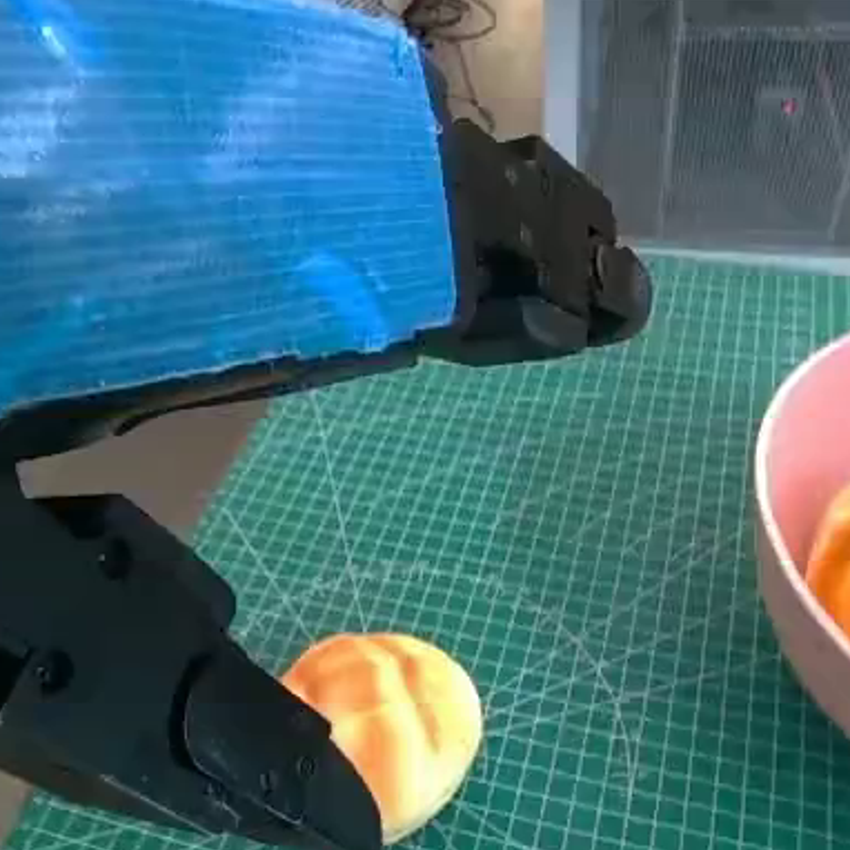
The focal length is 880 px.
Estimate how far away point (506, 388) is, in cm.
45.4
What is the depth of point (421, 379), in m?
0.46
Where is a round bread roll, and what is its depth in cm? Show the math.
Position in the image: (399, 702)
Opposite edges: (347, 634), (450, 798)
Size in pixels = sqrt((450 - 347)**2 + (798 - 634)**2) = 194 px
True size ~ 6.6 cm
Depth = focal length * true size / size in pixels = 880 * 6.6 / 194 = 29.9 cm
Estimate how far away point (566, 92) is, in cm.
135.1
